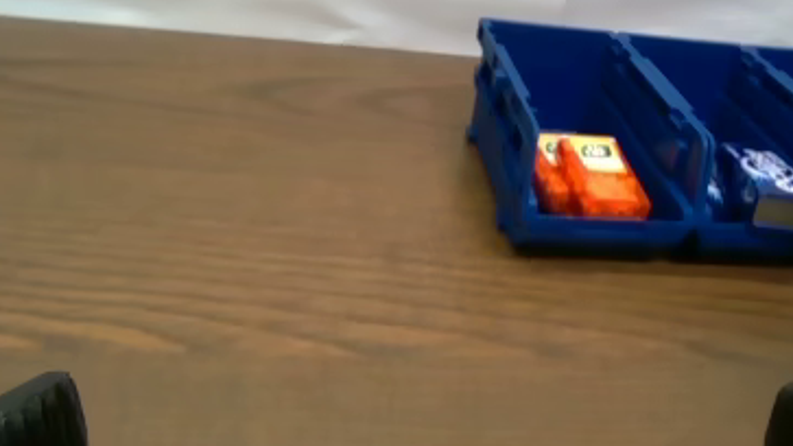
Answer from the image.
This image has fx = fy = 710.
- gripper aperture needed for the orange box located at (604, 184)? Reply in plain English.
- My estimate is 4.0 centimeters.
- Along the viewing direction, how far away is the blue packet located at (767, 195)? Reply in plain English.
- The depth is 37.6 centimeters.
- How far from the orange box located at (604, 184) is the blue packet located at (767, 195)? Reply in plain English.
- Looks like 8.6 centimeters.
